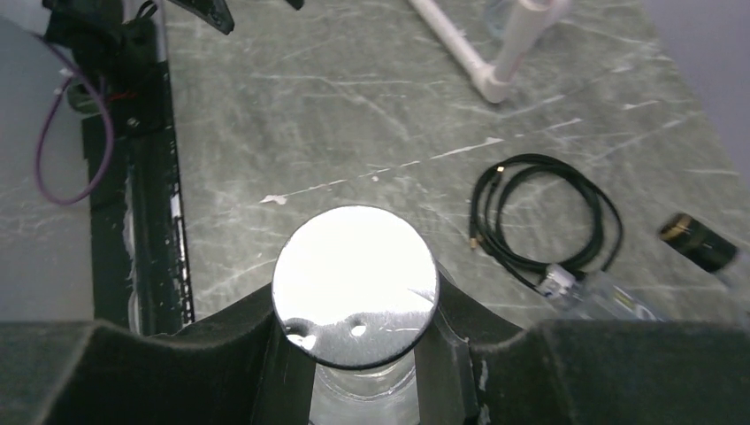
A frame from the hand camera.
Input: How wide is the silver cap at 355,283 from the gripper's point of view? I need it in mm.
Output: 34 mm
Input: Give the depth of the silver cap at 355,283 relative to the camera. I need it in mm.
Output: 76 mm
